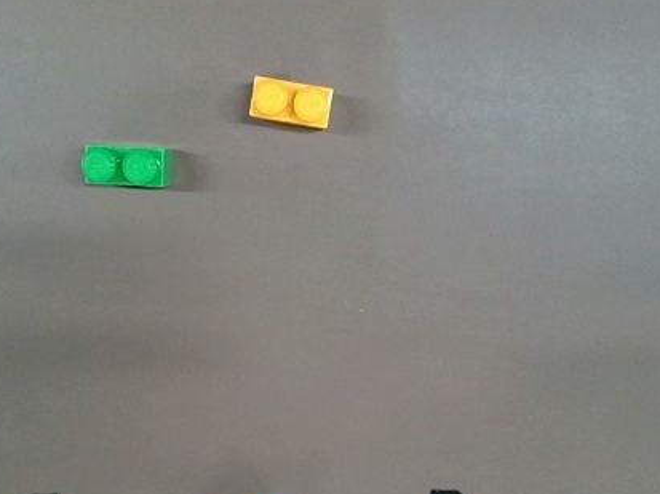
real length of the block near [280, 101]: 6.1 cm.
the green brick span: 6.9 cm.
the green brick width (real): 3.1 cm.
